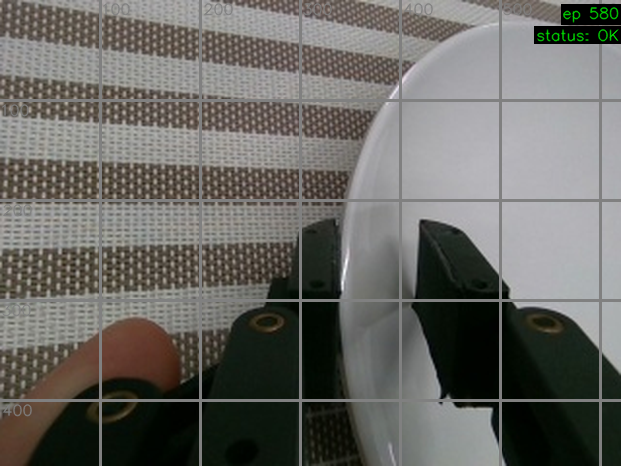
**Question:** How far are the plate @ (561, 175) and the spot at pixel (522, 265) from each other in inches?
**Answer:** 1.6 inches

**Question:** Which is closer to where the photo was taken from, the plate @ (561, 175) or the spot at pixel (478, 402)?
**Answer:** The spot at pixel (478, 402)

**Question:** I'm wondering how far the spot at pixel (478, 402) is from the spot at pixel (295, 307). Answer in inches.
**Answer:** 1.5 inches

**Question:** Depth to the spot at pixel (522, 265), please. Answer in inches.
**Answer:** 4.9 inches

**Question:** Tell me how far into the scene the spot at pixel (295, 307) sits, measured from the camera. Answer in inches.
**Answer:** 3.0 inches

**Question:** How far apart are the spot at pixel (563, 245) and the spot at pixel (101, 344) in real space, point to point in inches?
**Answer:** 5.3 inches

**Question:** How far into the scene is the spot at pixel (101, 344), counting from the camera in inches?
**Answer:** 3.2 inches

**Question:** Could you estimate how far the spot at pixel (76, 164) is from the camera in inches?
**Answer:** 4.4 inches

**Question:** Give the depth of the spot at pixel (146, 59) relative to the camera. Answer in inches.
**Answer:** 4.9 inches

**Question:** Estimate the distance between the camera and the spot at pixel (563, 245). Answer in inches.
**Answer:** 5.3 inches

